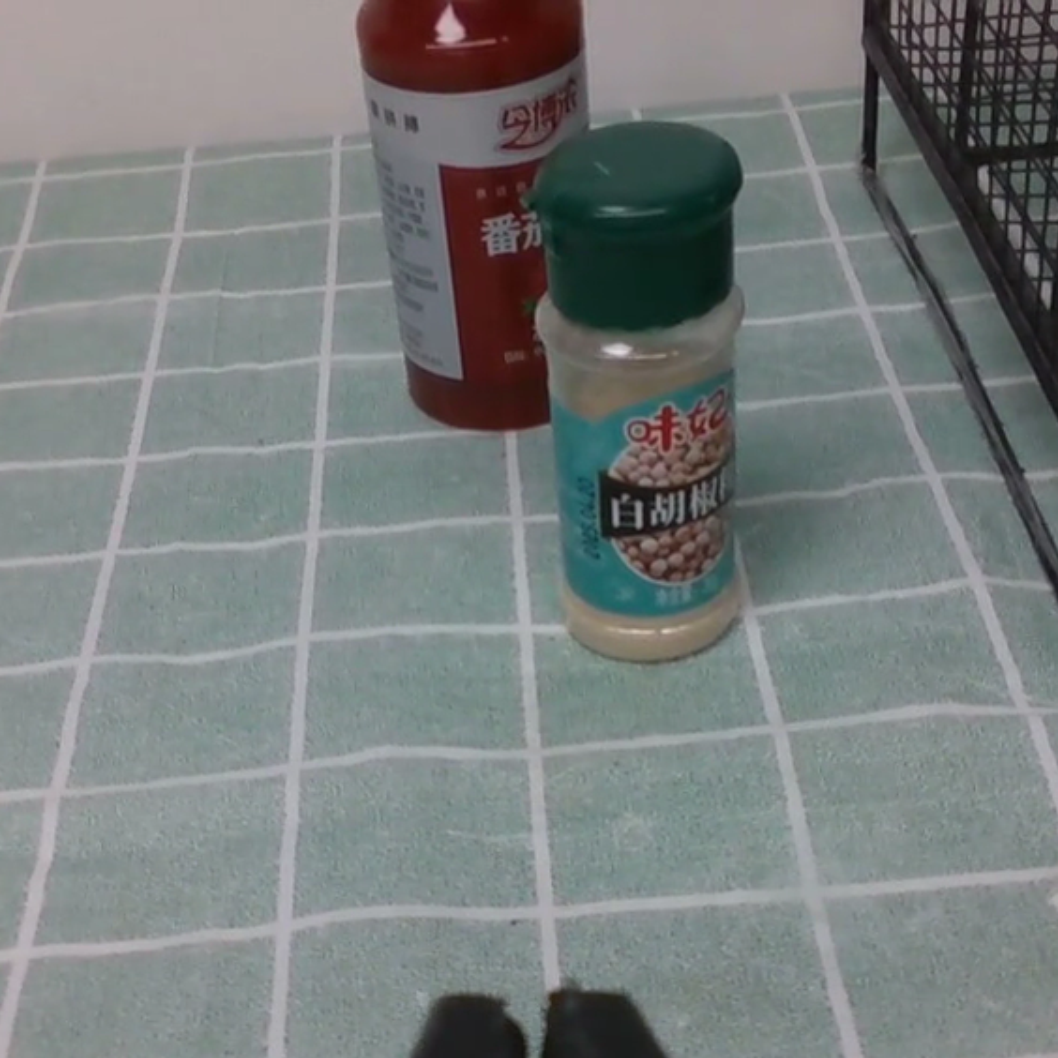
Operator: 0.6 inches wide hole, the cap pass or not
Robot: no
Operator: Range to the cap in inches? Roughly is fine. Number only.
Robot: 11
